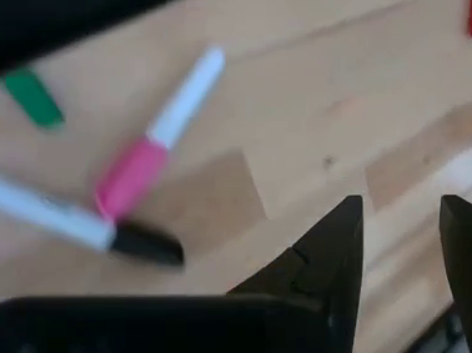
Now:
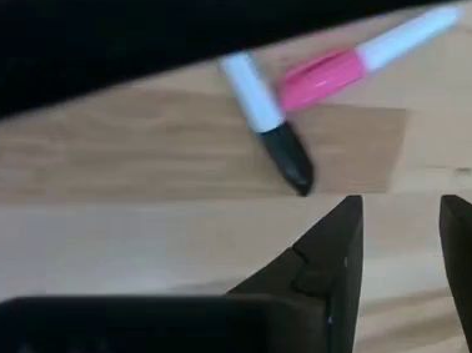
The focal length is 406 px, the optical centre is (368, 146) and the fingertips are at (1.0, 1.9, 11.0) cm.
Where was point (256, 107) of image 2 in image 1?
[80, 231]
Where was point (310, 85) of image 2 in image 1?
[124, 182]
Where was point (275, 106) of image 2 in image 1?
[99, 218]
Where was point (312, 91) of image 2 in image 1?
[130, 186]
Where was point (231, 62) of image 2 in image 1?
[22, 211]
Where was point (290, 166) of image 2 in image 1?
[156, 251]
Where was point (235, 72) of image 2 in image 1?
[34, 216]
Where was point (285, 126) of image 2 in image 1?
[124, 227]
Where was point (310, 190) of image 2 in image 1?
[184, 259]
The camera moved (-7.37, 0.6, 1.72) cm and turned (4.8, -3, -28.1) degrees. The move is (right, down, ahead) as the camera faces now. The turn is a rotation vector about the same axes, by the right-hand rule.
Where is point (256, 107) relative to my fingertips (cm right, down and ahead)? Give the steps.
In image 1: (80, 231)
Lens distortion: small
With the camera's turn undone = (80, 231) rotated by (-4.8, 3, 28.1) degrees = (95, 124)
Disparity in x = 95 − 256 = -161 px
Pixels from centre = 95 − 368 = -273 px
Depth = (focal length × move right − pixels from centre × move ahead) ÷ disparity = (406 × (-7.37) − (-273) × 1.72) ÷ (-161) = (-2992.22 − (-469.56)) ÷ (-161) = -2522.66 ÷ (-161) = 15.7 cm
Right of the camera = (x − centre x) × depth ÷ focal length = (256 − 368) × 15.7 ÷ 406 = -4.3 cm
Down from the camera = (y − centre y) × depth ÷ focal length = (107 − 146) × 15.7 ÷ 406 = -1.5 cm
Offset = (right, down, depth) − fingertips = (-4.3, -1.5, 15.7) − (1.0, 1.9, 11.0) = (-5.3, -3.4, 4.7) cm
Between the fingers? no
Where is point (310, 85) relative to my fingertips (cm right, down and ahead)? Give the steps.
In image 1: (124, 182)
Lens distortion: small
With the camera's turn undone = (124, 182) rotated by (-4.8, 3, 28.1) degrees = (155, 103)
Disparity in x = 155 − 310 = -155 px
Pixels from centre = 155 − 368 = -213 px
Depth = (focal length × move right − pixels from centre × move ahead) ÷ disparity = (406 × (-7.37) − (-213) × 1.72) ÷ (-155) = (-2992.22 − (-366.36)) ÷ (-155) = -2625.86 ÷ (-155) = 16.9 cm
Right of the camera = (x − centre x) × depth ÷ focal length = (310 − 368) × 16.9 ÷ 406 = -2.4 cm
Down from the camera = (y − centre y) × depth ÷ focal length = (85 − 146) × 16.9 ÷ 406 = -2.5 cm
Offset = (right, down, depth) − fingertips = (-2.4, -2.5, 16.9) − (1.0, 1.9, 11.0) = (-3.4, -4.4, 5.9) cm
Between the fingers? no
